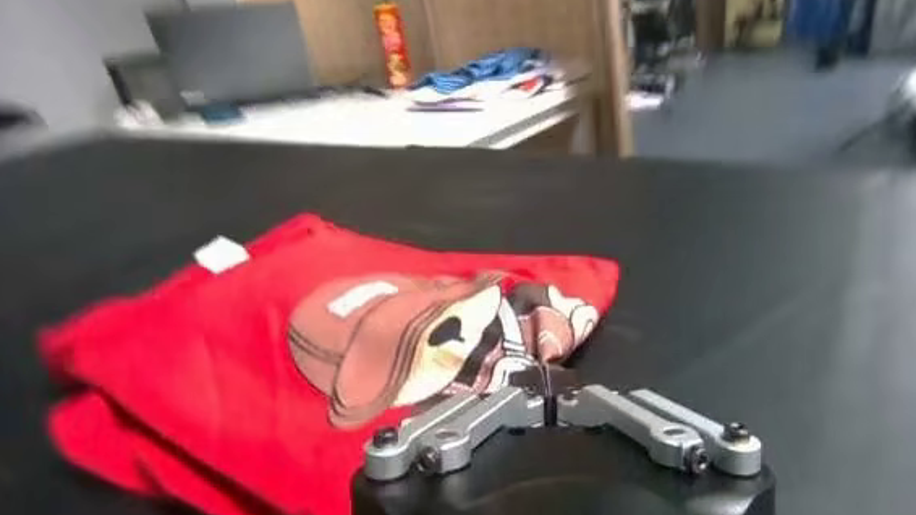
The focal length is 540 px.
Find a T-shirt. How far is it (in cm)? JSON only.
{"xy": [243, 370], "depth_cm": 24.2}
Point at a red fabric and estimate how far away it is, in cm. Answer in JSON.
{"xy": [193, 421], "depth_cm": 22.6}
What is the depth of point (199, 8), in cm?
132.5
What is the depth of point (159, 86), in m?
1.39
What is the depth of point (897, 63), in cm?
440.9
